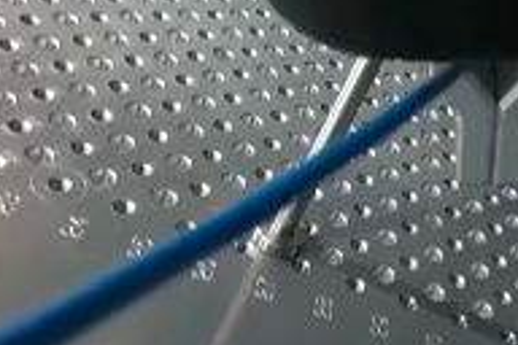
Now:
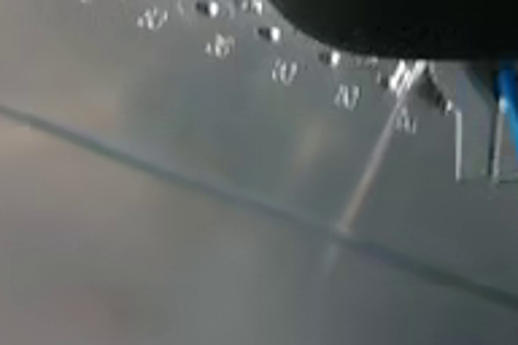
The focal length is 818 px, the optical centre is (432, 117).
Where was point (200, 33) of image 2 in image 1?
[48, 212]
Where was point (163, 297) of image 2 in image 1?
out of view
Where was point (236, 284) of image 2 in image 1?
out of view
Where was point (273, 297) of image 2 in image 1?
out of view
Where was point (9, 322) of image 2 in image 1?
out of view
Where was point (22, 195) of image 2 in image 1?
out of view
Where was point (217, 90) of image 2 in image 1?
[66, 278]
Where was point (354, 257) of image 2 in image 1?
out of view
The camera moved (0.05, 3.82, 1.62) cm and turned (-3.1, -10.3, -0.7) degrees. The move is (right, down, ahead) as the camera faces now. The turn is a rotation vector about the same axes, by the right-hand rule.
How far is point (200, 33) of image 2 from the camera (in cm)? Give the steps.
In image 1: (48, 212)
Lens distortion: small
Without the rotation = (48, 212) rotated by (3.1, 10.3, 0.7) degrees = (216, 159)
Disparity in y = 159 − 33 = 126 px
Pixels from centre = 159 − 117 = 42 px
Depth = (focal length × move down − pixels from centre × move ahead) ÷ disparity = (818 × 3.82 − 42 × 1.62) ÷ 126 = (3124.76 − 68.04) ÷ 126 = 3056.72 ÷ 126 = 24.3 cm
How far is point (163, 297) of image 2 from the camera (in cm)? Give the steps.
In image 1: out of view, so can't triangulate
Depth by eye ≈ 17.2 cm
